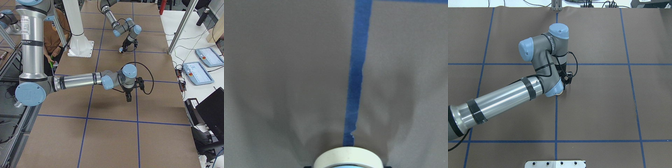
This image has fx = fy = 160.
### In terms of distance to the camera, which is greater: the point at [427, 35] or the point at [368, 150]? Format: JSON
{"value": "point at [368, 150]"}

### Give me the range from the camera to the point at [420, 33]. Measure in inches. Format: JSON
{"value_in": 4.0}

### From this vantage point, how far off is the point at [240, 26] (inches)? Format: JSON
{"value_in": 4.2}

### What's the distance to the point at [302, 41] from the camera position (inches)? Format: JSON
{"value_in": 4.3}

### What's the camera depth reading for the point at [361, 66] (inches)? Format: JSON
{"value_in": 4.5}

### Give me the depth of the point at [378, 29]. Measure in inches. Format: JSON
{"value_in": 4.1}

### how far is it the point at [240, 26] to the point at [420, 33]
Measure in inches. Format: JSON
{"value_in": 4.6}

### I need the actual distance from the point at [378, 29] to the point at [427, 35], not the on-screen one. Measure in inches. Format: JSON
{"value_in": 1.2}

